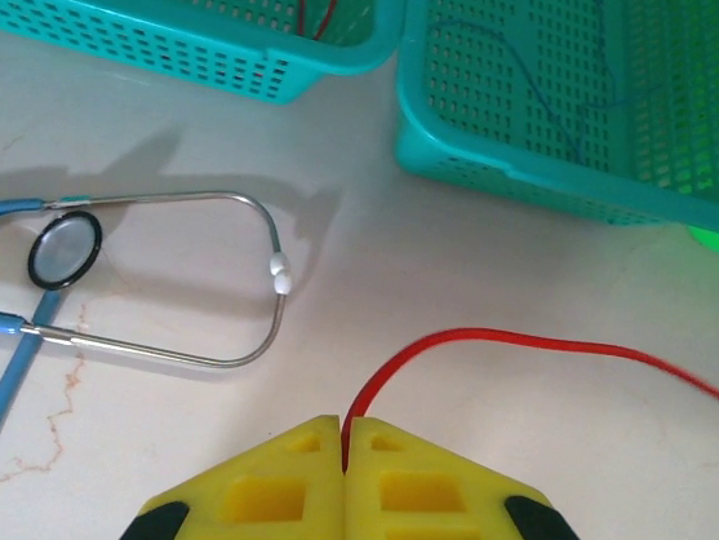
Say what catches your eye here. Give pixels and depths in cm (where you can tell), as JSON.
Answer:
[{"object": "red cable", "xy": [532, 342]}, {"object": "stethoscope", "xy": [165, 273], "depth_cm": 28.8}]

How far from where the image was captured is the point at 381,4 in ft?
0.817

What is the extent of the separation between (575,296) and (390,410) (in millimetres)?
164

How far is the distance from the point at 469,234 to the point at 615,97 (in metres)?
0.191

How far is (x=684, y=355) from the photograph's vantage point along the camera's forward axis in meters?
0.393

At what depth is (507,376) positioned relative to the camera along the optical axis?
342mm

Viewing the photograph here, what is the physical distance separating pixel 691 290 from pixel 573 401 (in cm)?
15.0

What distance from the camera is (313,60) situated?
228 mm

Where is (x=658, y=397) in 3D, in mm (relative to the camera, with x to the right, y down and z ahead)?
(217, 92, 377)

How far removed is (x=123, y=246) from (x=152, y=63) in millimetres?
110

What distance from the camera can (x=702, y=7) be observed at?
384 mm

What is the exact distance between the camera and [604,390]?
36.4 centimetres

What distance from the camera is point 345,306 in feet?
1.042

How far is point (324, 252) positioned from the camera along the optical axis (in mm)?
321

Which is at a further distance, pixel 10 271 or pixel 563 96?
pixel 563 96

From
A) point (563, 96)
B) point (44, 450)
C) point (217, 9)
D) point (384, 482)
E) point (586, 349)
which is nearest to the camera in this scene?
point (384, 482)

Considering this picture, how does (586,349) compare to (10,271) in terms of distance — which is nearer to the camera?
(10,271)

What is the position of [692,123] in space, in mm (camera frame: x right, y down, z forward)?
(240, -106, 370)
